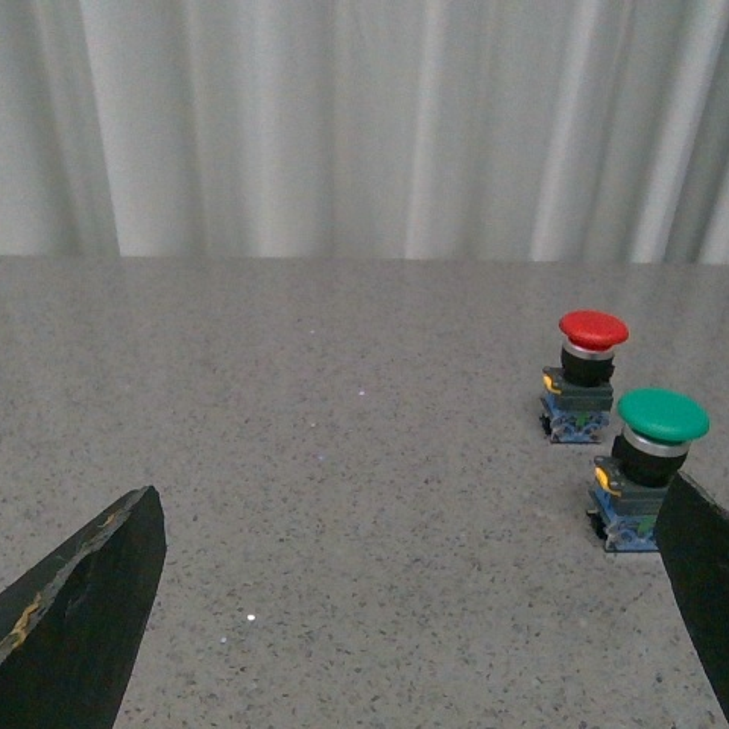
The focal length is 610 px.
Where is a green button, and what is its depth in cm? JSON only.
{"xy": [665, 416], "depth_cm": 26.8}
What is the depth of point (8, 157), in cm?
61.7
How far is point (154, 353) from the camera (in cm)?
47.5
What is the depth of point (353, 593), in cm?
27.1
